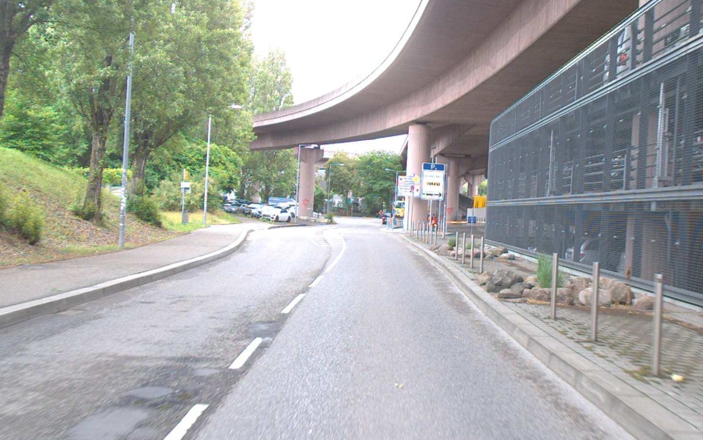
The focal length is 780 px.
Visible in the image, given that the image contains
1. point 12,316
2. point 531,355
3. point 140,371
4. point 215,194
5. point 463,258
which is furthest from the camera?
point 215,194

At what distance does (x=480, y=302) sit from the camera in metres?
13.9

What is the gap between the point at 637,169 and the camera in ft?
55.0

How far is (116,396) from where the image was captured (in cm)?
658

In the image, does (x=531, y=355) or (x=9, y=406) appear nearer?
(x=9, y=406)

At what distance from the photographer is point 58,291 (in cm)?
1298

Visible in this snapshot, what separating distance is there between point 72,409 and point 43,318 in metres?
5.29

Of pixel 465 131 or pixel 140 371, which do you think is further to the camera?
pixel 465 131

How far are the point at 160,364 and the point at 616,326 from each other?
6.01m

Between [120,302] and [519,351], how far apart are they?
285 inches

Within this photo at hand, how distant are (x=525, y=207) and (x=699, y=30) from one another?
45.3 ft

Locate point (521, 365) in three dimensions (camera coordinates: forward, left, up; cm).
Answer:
(824, -181, -148)

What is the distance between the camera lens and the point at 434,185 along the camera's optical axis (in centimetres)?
4658

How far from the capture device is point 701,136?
1342 centimetres

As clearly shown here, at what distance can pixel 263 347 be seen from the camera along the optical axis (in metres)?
9.21

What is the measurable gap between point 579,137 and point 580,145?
33 centimetres

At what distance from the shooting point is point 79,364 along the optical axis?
800 centimetres

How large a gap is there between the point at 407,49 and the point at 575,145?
27825mm

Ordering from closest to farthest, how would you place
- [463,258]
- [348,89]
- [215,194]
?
[463,258] → [215,194] → [348,89]

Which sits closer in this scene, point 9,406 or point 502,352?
point 9,406

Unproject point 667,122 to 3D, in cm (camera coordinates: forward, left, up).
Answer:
(1545, -642, 189)

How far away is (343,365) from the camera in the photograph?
7990mm

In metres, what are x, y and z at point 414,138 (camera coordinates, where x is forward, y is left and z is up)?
(66.38, -5.43, 6.61)
